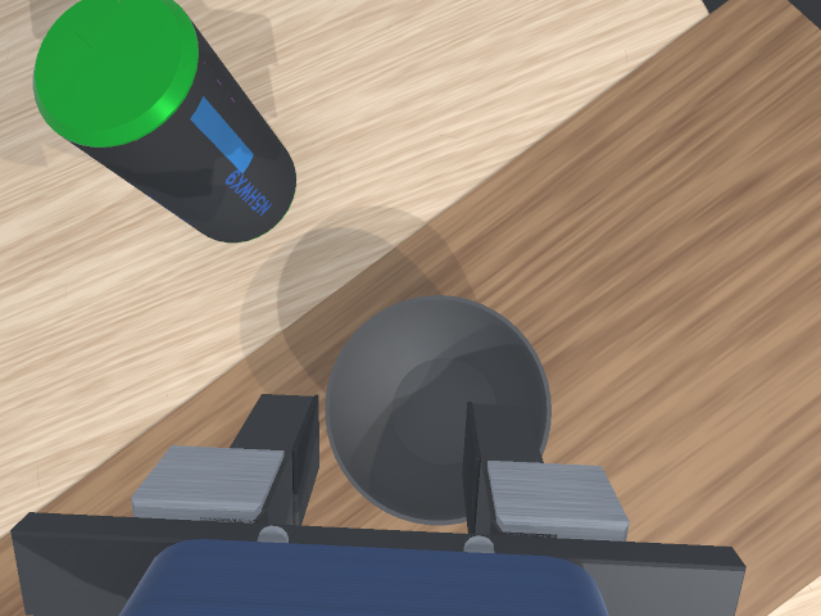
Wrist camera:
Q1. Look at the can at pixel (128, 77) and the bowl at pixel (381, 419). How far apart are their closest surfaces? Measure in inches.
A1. 3.4

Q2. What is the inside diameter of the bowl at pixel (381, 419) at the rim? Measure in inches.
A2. 3.6

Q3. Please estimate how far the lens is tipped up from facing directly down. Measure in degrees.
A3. 14

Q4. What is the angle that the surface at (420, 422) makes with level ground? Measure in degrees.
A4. 0

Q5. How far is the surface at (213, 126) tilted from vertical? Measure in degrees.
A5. 0

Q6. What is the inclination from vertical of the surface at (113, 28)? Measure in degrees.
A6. 90

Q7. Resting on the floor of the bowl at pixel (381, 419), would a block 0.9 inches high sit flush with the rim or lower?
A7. Yes

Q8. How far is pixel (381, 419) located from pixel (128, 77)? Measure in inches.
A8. 7.0

